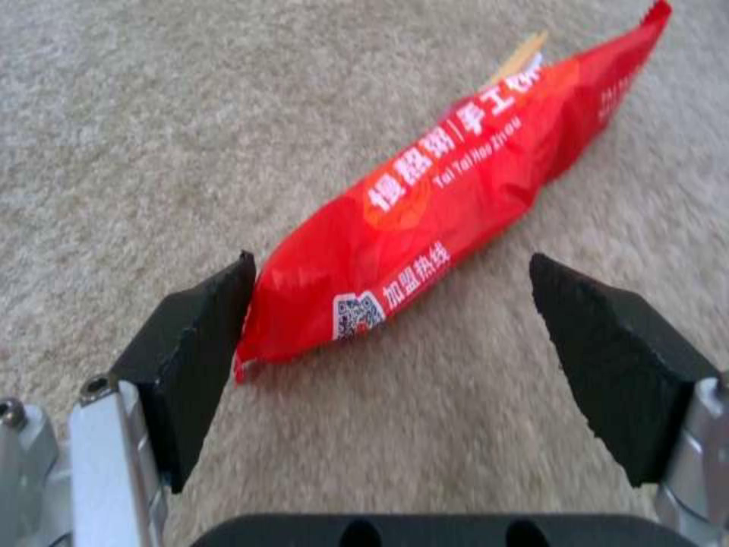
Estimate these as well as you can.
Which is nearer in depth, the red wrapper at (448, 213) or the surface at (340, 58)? the red wrapper at (448, 213)
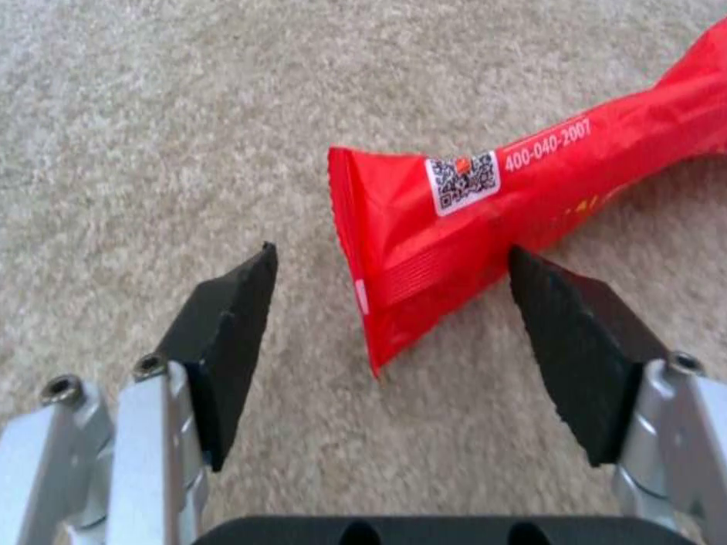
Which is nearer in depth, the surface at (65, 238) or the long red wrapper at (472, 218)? the long red wrapper at (472, 218)
